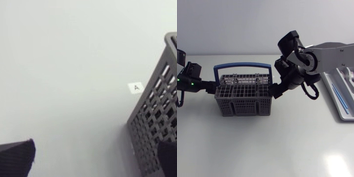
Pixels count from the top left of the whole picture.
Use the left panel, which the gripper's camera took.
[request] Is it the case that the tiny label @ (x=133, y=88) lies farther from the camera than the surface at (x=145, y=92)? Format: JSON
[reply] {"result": true}
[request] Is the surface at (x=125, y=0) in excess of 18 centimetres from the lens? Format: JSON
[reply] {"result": true}
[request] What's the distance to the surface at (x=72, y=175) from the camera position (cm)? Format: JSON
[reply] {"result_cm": 17.0}
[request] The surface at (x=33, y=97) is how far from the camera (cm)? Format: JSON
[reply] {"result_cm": 21.2}
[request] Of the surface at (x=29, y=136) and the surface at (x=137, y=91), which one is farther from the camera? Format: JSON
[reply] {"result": "surface at (x=137, y=91)"}
